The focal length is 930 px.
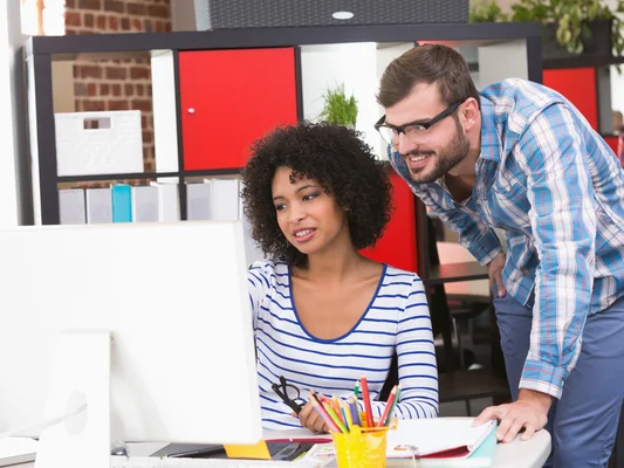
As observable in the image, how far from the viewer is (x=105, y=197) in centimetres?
308

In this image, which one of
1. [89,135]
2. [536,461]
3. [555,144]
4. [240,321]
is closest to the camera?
[240,321]

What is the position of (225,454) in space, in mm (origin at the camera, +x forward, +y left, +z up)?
(1482, 138, -352)

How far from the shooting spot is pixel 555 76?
506 cm

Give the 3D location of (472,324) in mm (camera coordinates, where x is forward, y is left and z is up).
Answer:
(4256, -736, -416)

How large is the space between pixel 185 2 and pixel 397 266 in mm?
2811

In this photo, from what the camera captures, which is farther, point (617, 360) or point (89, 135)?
point (89, 135)

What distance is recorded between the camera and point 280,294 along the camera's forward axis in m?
2.06

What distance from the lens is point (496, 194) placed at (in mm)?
1916

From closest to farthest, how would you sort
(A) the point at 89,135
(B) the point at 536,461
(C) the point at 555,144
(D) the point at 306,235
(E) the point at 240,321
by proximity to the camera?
(E) the point at 240,321
(B) the point at 536,461
(C) the point at 555,144
(D) the point at 306,235
(A) the point at 89,135

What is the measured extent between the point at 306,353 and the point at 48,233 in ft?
2.85

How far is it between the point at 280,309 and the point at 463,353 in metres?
2.05

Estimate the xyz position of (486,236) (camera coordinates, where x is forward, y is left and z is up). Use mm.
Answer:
(2344, -441, -7)

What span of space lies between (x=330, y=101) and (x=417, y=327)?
1.37m

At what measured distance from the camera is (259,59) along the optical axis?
10.2 ft

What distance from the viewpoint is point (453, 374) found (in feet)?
11.0

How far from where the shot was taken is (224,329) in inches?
45.9

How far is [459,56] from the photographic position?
1.86 metres

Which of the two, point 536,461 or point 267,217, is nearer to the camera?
point 536,461

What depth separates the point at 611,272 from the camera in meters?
1.87

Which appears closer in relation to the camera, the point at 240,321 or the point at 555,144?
the point at 240,321

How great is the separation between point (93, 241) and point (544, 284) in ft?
2.84

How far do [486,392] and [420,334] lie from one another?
1.30 meters
